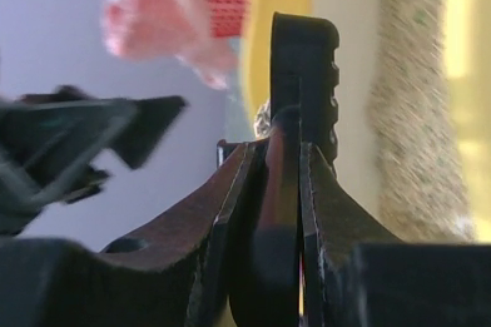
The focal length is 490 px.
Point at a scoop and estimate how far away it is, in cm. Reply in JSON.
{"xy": [306, 75], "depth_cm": 19.0}
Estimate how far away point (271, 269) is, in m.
0.091
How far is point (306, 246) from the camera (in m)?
0.079
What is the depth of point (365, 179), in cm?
43.5
